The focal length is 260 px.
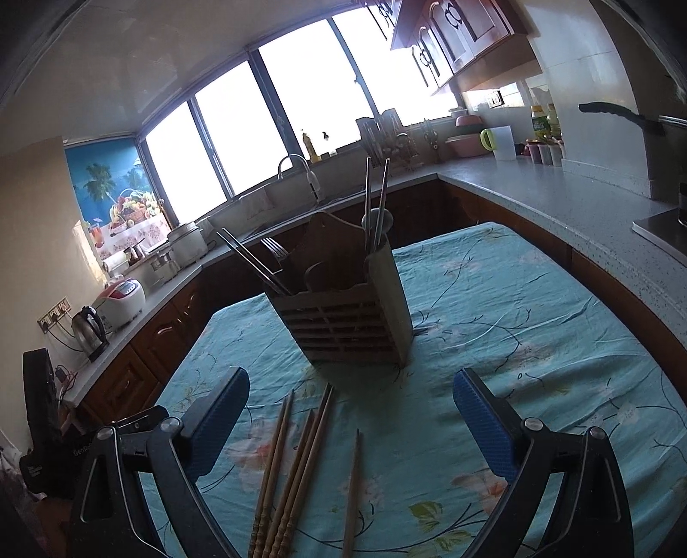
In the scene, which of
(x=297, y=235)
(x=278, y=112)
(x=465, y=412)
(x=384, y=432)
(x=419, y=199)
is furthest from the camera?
(x=278, y=112)

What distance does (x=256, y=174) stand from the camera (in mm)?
1858

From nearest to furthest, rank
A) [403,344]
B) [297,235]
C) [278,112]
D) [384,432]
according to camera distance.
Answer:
[384,432], [403,344], [297,235], [278,112]

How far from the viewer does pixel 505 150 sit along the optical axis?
0.889 m

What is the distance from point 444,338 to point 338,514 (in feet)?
0.758

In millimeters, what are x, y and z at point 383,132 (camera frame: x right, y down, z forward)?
(200, -946, 1333)

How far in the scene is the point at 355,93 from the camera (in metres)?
1.502

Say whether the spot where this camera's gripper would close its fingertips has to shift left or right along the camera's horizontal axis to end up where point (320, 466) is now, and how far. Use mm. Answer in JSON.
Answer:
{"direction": "left", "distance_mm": 29}

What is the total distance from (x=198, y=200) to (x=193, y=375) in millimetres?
2073

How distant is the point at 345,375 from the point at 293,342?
14.4 cm

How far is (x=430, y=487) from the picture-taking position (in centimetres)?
16.5

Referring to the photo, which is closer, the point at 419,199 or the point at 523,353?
the point at 523,353

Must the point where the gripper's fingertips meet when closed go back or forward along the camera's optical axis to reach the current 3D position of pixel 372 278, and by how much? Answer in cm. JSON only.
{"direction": "forward", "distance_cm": 11.6}

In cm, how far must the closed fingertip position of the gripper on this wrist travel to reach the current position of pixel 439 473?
14.1

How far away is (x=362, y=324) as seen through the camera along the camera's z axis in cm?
28.3

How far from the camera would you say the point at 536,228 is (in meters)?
0.413

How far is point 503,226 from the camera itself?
49.6 cm

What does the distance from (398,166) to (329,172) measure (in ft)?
1.524

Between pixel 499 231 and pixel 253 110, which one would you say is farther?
pixel 253 110

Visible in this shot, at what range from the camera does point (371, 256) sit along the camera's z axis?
0.249m

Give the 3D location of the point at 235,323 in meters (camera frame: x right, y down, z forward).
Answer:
(-0.272, 0.069, 0.589)

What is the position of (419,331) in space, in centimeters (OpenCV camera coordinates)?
(9.3, 4.9, 33.9)

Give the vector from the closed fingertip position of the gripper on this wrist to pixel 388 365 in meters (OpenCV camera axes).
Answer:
(0.046, 0.049, 0.179)

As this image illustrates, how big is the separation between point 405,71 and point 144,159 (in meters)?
2.381

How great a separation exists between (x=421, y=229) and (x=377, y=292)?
1.089m

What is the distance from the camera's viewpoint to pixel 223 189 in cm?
189.5
